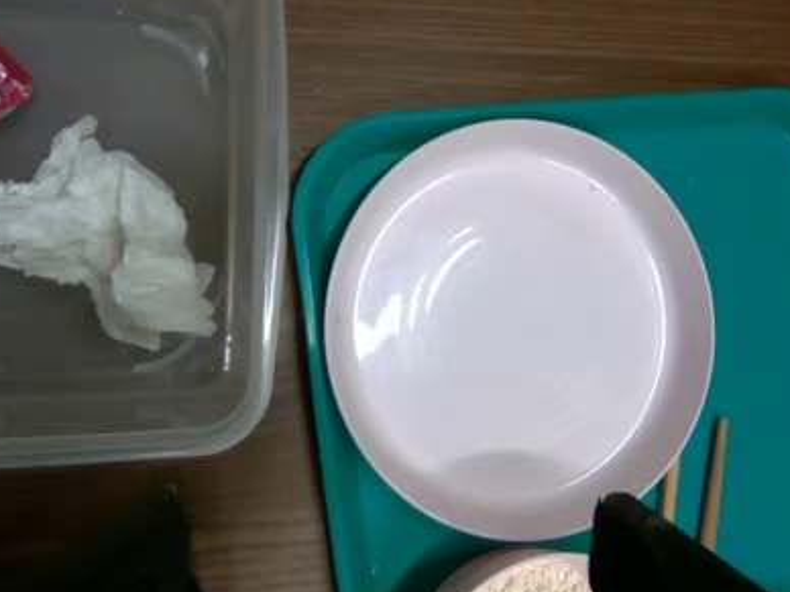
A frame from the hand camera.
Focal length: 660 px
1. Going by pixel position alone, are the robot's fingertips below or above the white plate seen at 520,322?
Below.
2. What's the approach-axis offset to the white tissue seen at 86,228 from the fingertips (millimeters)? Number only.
149
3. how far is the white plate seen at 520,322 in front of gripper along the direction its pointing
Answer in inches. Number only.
7.9
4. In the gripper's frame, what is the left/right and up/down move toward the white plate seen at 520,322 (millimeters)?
right: 59, down: 80
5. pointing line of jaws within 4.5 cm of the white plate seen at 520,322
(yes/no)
No.
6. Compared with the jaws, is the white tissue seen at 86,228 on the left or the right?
left
